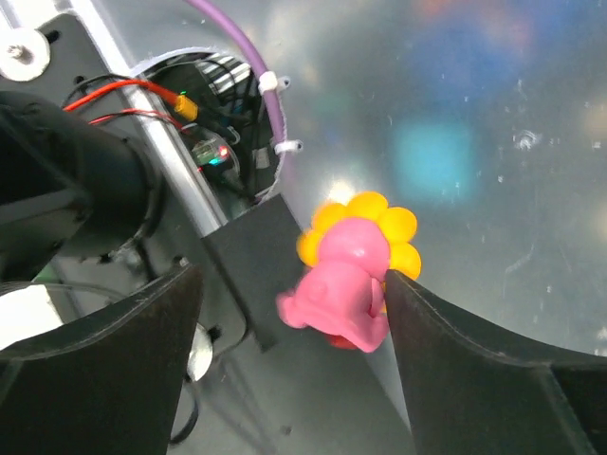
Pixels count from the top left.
How far off is the pink-and-yellow toy @ (345, 274) from whoever took this picture? Report lengths in m.
Answer:
approx. 0.140 m
Compute the depth of pixel (543, 181) in camera coordinates. Report lengths in m.
Answer:
approx. 0.180 m
Determine the distance from pixel (558, 36) to the pink-and-yellow toy @ (345, 274). Report lengths in m.
Answer:
approx. 0.166 m
What depth would a depth sensor at the camera report for pixel (523, 81)? Report lengths in m.
Answer:
approx. 0.184 m
Determine whether pixel (283, 149) is located at a distance greater than 0.1 m from the camera. Yes or no?
Answer:
yes
What's the range from the camera to pixel (588, 197)? Report lengths in m.
Answer:
approx. 0.178 m
Which is the more faraway one, pixel (166, 309) or pixel (558, 36)?
Answer:
pixel (558, 36)
